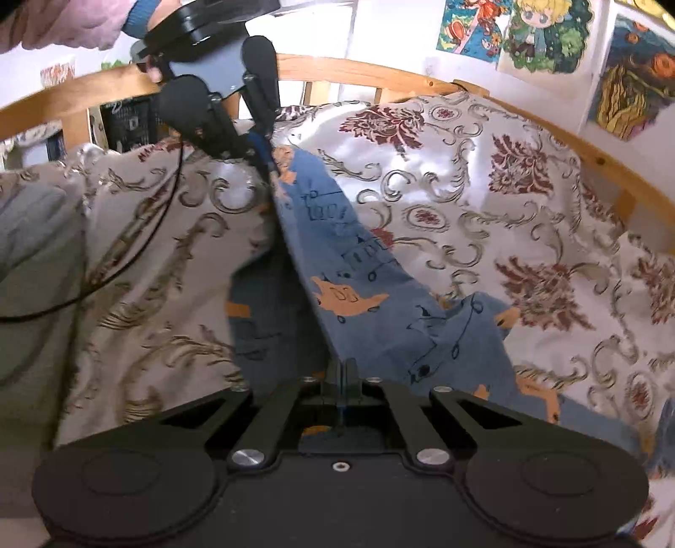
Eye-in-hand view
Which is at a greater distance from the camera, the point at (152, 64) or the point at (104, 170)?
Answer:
the point at (104, 170)
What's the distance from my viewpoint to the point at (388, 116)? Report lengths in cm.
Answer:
50.1 centimetres
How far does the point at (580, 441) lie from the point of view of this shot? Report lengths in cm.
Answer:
5.0 centimetres
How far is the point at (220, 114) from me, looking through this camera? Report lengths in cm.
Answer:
21.5 centimetres
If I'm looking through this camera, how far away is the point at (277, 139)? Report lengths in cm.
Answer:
37.6 centimetres
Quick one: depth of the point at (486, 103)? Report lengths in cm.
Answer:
58.3 centimetres
